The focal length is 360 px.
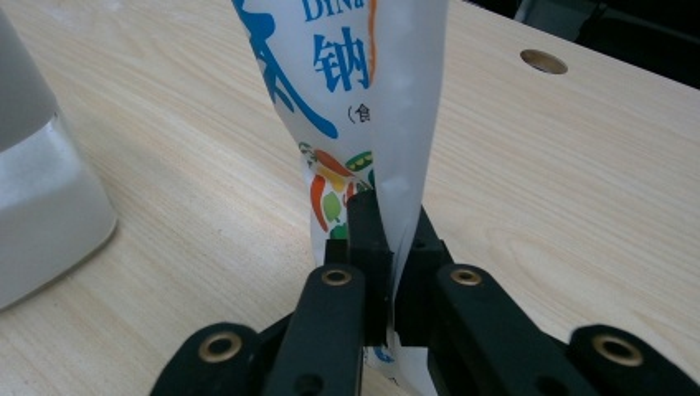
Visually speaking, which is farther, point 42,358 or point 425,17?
point 42,358

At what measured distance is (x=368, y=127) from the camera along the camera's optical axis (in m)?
0.093

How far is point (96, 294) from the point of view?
151 millimetres

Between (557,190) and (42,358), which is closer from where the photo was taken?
(42,358)

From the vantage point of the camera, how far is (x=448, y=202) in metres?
0.216

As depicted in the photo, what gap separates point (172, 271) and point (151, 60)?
0.612 ft

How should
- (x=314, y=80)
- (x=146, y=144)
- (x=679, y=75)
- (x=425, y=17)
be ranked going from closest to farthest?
(x=425, y=17) → (x=314, y=80) → (x=146, y=144) → (x=679, y=75)

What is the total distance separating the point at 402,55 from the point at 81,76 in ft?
0.889

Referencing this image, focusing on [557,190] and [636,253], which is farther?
[557,190]

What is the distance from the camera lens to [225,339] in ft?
0.191

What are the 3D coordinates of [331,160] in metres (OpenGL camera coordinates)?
(-0.005, 0.011, -0.105)

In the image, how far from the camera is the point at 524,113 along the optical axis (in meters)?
0.296

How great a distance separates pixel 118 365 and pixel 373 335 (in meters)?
0.112

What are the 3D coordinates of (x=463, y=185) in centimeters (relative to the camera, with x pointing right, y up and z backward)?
(7.2, 0.8, -22.8)

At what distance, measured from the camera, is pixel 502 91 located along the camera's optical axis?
31.3 centimetres

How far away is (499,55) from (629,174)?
0.555 ft

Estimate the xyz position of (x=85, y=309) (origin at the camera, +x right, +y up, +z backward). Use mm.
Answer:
(-109, -46, -146)

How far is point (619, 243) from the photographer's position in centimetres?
21.5

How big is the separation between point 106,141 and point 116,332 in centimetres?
12.0

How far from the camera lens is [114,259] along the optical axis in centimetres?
16.2

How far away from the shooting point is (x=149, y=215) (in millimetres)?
180

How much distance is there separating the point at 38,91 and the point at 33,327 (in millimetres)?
91

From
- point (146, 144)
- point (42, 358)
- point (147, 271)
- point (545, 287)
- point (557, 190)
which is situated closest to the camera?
point (42, 358)
